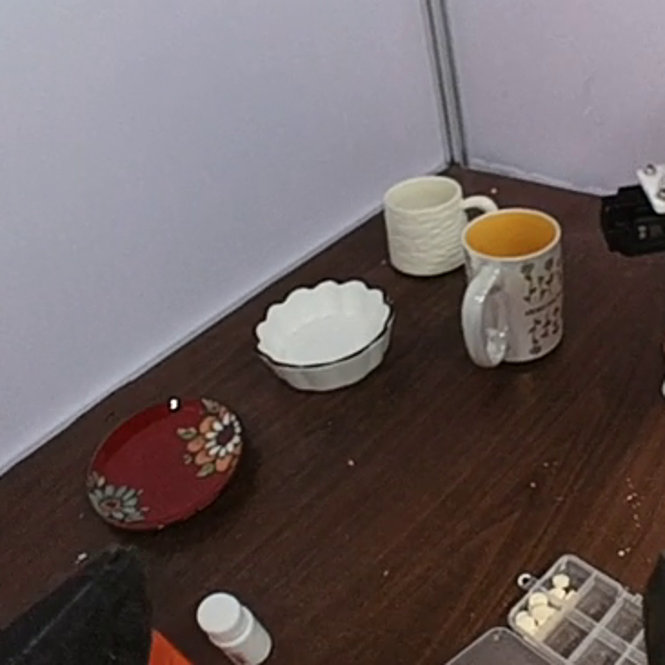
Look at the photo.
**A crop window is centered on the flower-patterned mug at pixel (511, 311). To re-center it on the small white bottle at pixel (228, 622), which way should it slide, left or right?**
Left.

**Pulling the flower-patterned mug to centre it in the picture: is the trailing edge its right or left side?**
Right.

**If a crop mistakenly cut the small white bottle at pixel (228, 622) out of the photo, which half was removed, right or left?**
Left.

